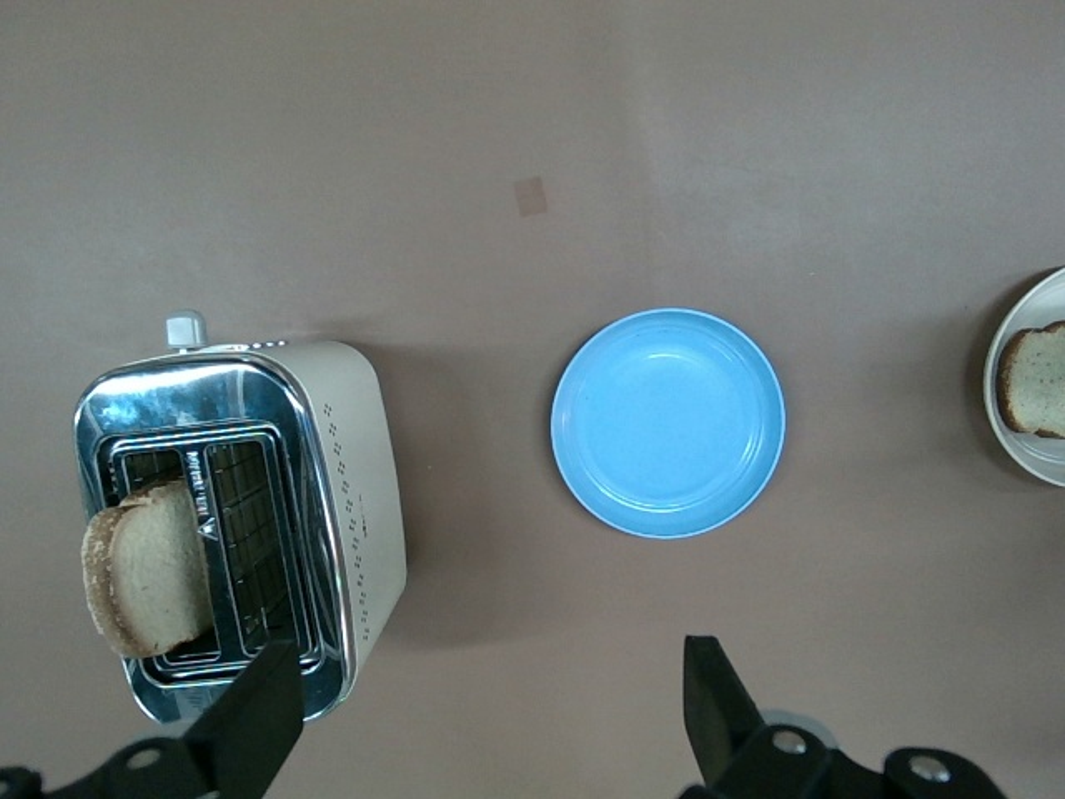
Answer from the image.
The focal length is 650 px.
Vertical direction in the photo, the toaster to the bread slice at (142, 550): down.
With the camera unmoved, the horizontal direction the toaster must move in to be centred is right.
